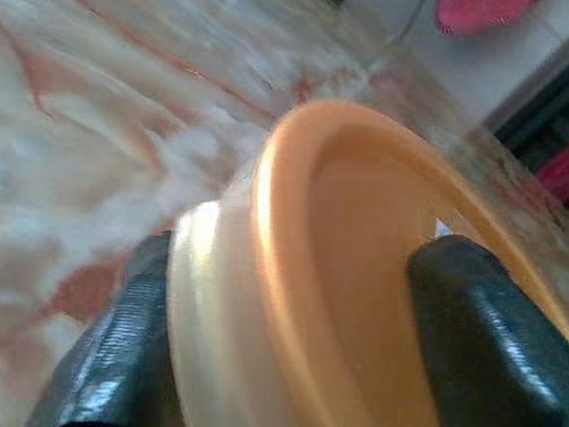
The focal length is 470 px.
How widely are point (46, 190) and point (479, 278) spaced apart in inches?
4.96

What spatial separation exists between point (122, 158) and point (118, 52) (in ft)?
0.252

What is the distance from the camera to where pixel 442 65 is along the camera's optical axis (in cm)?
89.1

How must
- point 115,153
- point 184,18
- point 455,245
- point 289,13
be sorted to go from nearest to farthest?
point 455,245, point 115,153, point 184,18, point 289,13

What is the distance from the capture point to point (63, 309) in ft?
0.391

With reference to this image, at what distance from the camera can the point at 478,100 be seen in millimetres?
860

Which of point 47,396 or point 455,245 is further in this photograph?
point 455,245

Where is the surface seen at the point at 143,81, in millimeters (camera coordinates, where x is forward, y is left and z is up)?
(217, 66, 62)

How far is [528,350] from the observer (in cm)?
6.1

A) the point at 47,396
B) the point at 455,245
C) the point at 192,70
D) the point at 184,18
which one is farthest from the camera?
the point at 184,18

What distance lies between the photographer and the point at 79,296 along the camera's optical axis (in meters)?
0.124

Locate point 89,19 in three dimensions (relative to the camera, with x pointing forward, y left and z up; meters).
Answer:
(0.226, 0.095, 0.094)

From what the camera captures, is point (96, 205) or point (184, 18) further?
point (184, 18)

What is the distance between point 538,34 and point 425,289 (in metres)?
0.863

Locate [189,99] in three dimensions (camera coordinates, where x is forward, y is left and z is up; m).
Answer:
(0.230, 0.047, 0.056)

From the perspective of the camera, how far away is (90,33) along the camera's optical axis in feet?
0.715

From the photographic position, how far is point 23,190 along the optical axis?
0.137 meters

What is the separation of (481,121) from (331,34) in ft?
1.568

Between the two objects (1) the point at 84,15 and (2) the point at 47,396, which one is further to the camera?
(1) the point at 84,15

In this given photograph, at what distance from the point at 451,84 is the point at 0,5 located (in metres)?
0.833

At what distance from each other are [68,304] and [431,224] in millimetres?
101

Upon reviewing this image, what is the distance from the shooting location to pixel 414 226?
12.1cm

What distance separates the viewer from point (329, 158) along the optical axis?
101mm
